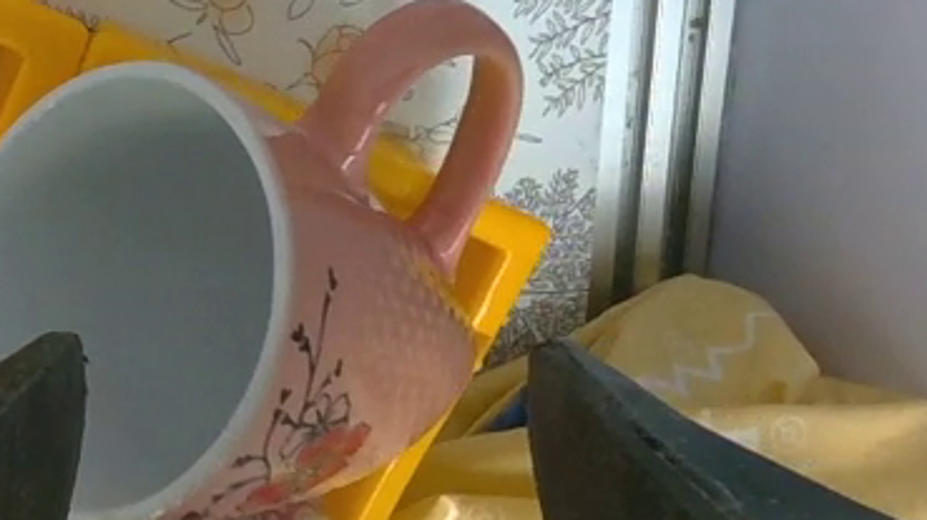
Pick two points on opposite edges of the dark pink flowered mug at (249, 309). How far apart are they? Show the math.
Physical size ≈ 7.6 cm
Opposite edges: (199, 74), (291, 501)
Size in the image = sqrt((291 - 199)^2 + (501 - 74)^2) = 437 px
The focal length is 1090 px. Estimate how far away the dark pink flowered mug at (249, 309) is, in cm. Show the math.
Depth = focal length * physical size / size in the image = 1090 * 7.6 / 437 = 19.0 cm
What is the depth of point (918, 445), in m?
0.316
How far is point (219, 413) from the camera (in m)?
0.173
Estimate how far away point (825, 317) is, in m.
0.371
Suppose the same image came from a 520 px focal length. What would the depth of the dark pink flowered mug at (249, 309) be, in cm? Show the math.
Depth = focal length * physical size / size in the image = 520 * 7.6 / 437 = 9.0 cm
